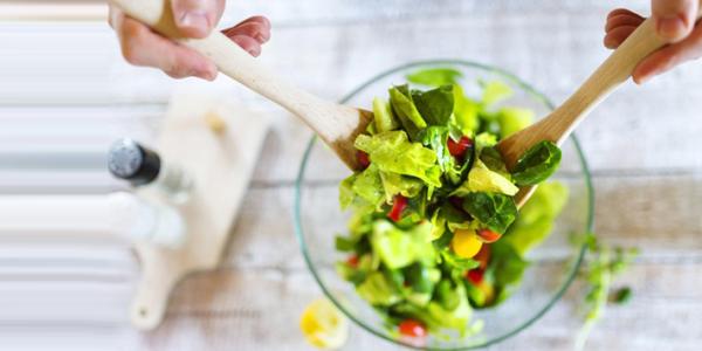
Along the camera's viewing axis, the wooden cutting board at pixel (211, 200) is 113 centimeters out.
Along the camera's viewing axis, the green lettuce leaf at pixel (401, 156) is 77 centimeters out.
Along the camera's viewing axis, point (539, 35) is 112 centimeters out.
